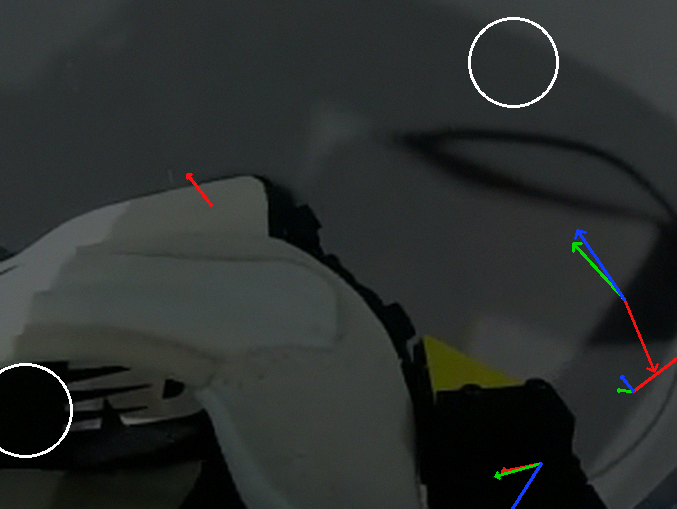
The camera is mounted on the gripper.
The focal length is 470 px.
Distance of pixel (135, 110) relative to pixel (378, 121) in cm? 12.9 cm
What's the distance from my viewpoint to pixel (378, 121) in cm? 24.7 cm
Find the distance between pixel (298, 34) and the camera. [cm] 23.1 cm
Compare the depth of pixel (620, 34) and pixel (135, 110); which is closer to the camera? pixel (135, 110)
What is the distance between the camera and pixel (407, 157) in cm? 25.4 cm
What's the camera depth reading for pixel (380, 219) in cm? 25.3 cm
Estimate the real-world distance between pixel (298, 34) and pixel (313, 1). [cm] 2.2 cm
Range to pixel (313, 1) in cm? 23.0 cm
